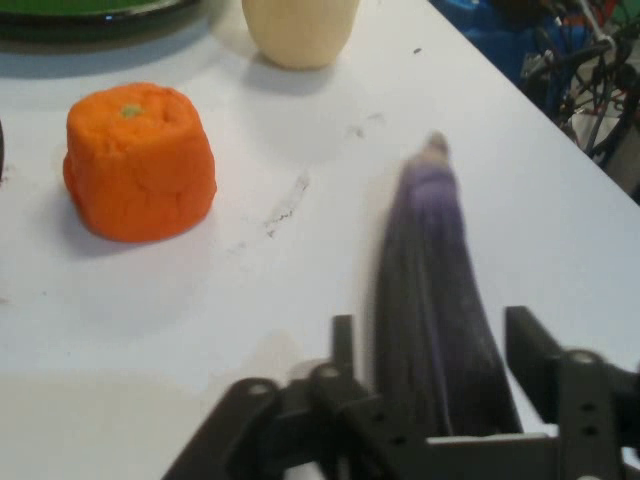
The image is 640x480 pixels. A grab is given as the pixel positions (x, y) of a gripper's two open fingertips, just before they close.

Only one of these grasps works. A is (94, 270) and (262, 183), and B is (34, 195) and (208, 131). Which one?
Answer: B

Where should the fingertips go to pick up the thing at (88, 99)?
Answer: [[36, 181], [237, 168]]

